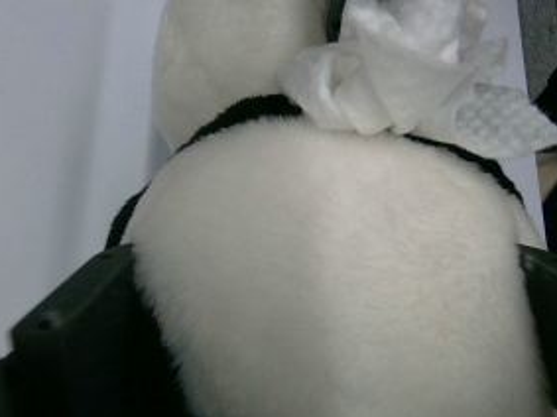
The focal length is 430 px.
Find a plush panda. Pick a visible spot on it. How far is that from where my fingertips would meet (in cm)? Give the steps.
Where the fingertips would meet: at (321, 264), depth ≈ 11.4 cm
Plush panda: at (323, 240), depth ≈ 8.1 cm
Forward = object depth - fingertip depth = 8.1 - 11.4 = -3.3 cm
Right of the fingertips ≈ -0.2 cm
Down from the fingertips ≈ -0.7 cm
Total distance = sqrt(forward^2 + right^2 + down^2) = sqrt((-3.3)^2 + (-0.2)^2 + (-0.7)^2) = 3.4 cm
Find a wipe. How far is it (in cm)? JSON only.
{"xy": [396, 79], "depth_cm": 8.6}
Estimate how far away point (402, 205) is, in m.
0.085
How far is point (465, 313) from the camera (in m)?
0.080
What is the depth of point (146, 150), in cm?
22.7
